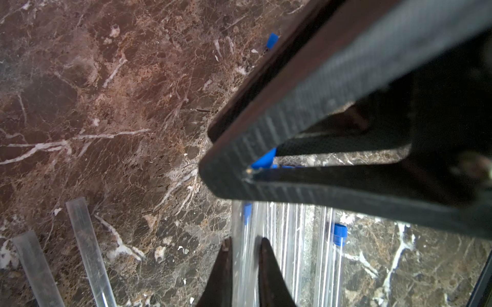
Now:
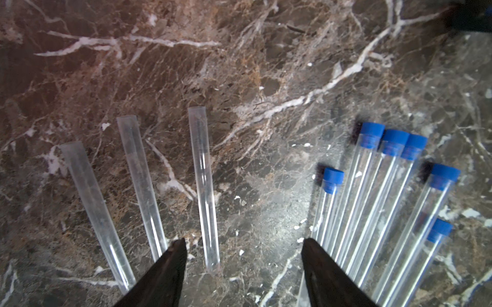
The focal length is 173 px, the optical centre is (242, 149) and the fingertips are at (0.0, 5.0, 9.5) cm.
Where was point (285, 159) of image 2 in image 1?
[213, 204]
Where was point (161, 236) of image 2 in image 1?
[112, 305]
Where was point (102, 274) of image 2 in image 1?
out of view
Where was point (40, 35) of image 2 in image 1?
[1, 149]
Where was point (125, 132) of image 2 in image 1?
[74, 213]
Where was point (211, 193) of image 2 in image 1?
[156, 249]
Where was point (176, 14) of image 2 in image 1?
[114, 115]
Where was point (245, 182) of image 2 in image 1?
[184, 232]
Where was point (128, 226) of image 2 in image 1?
[80, 303]
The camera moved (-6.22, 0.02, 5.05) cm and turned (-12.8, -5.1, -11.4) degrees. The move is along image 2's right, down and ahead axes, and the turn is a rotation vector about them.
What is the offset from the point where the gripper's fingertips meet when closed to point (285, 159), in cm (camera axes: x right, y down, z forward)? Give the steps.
Same point in image 1: (213, 204)
Lens distortion: small
With the camera's turn undone = (213, 204) rotated by (12.8, 5.1, 11.4) degrees = (223, 159)
Shift in x = 223 - 285 = -62 px
Pixels from centre = 223 - 242 = -19 px
Depth = (focal length · move right - pixels from centre · move ahead) / shift = (173 · (-6.22) - (-19) · 5.05) / (-62) = (-1076.06 - (-95.95)) / (-62) = -980.11 / (-62) = 15.8 cm
Right of the camera = (x - centre x) · depth / focal length = (285 - 242) · 15.8 / 173 = 3.9 cm
Down from the camera = (y - centre y) · depth / focal length = (159 - 149) · 15.8 / 173 = 0.9 cm
Offset = (right, down, depth) - fingertips = (3.9, 0.9, 15.8) - (0.0, 5.0, 9.5) = (3.9, -4.1, 6.3) cm
Would closing now pinch that exact spot? no
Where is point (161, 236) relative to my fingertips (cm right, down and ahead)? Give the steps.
Same point in image 1: (112, 305)
Lens distortion: small
With the camera's turn undone = (112, 305) rotated by (12.8, 5.1, 11.4) degrees = (130, 219)
Shift in x = 130 - 161 = -31 px
Pixels from centre = 130 - 242 = -112 px
Depth = (focal length · move right - pixels from centre · move ahead) / shift = (173 · (-6.22) - (-112) · 5.05) / (-31) = (-1076.06 - (-565.6)) / (-31) = -510.46 / (-31) = 16.5 cm
Right of the camera ≈ -7.8 cm
Down from the camera ≈ 7.9 cm
Offset = (right, down, depth) - fingertips = (-7.8, 7.9, 16.5) - (0.0, 5.0, 9.5) = (-7.8, 2.9, 7.0) cm
Would closing now pinch that exact spot? no
